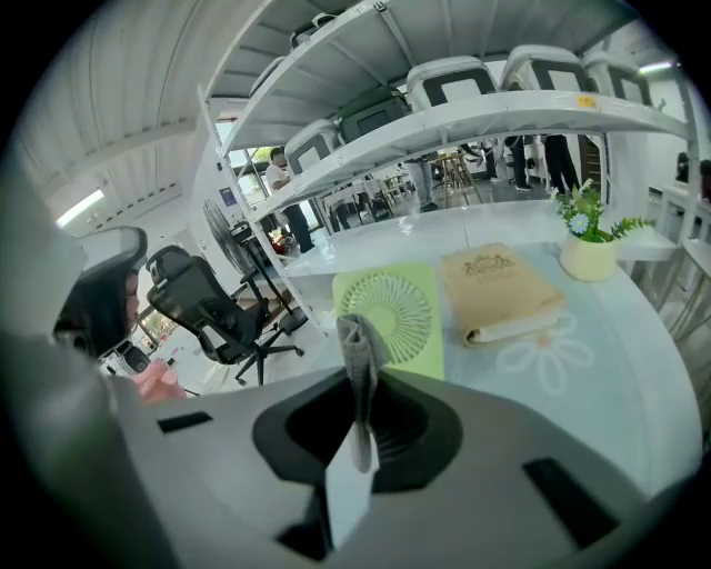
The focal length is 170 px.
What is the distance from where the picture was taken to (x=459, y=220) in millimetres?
668

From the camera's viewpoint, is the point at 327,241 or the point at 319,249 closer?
the point at 319,249

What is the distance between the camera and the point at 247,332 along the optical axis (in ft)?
3.09

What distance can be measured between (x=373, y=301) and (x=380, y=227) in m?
0.90

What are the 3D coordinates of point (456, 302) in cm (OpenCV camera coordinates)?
(14.7, 3.2, 24.0)

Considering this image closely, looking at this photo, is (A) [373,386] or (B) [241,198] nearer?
(A) [373,386]

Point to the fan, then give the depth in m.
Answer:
[394,313], 0.187 m

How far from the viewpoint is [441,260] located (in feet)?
1.15

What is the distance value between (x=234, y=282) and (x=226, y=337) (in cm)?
286.7

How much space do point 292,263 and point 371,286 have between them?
3.045 ft

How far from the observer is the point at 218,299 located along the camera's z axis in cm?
79.8

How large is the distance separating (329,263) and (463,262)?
22.96 inches

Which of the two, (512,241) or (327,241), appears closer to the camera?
(512,241)

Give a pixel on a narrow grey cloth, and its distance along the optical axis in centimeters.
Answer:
(359, 353), 8.6 centimeters

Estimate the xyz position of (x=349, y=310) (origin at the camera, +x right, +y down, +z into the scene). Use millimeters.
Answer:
(-16, 37, 213)

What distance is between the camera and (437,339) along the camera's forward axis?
0.17m

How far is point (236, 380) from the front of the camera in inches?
48.54

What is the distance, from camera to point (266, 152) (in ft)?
11.94

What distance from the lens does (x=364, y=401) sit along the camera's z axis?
0.287ft
